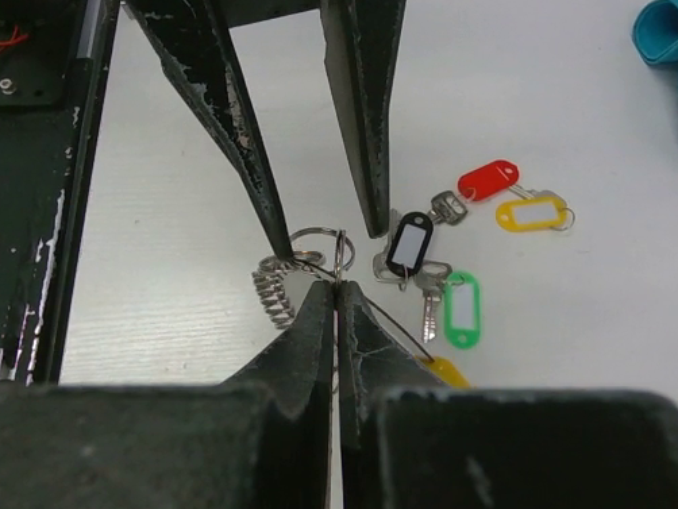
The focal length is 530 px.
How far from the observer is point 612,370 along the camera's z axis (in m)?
0.31

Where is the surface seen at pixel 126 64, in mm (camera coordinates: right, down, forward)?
(-160, -144, 391)

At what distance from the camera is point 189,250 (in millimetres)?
332

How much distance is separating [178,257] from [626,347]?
0.920ft

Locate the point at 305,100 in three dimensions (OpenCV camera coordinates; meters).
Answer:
(-0.024, -0.114, 0.385)

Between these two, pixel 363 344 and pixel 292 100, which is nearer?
pixel 363 344

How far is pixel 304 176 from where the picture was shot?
0.36 m

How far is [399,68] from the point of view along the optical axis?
0.40 meters

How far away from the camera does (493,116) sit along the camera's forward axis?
1.274ft

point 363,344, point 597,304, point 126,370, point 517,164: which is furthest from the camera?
point 517,164

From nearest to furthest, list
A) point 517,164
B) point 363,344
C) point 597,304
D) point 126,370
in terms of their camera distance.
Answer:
1. point 363,344
2. point 126,370
3. point 597,304
4. point 517,164

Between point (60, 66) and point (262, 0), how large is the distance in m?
0.29

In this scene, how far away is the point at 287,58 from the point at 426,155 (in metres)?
0.13

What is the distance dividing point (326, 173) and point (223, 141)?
0.23 m

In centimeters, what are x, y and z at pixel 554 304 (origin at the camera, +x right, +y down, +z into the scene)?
(13.5, 3.1, 32.9)

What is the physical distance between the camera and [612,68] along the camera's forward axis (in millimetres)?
416

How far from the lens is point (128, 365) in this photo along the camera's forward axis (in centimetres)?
30.1

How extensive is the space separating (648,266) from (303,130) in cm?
25.2

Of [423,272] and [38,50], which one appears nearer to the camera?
[423,272]

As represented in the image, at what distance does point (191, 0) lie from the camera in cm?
10.8

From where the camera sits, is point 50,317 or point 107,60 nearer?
point 50,317

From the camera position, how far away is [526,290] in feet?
1.09

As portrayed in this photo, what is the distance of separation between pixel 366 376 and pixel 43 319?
0.936ft
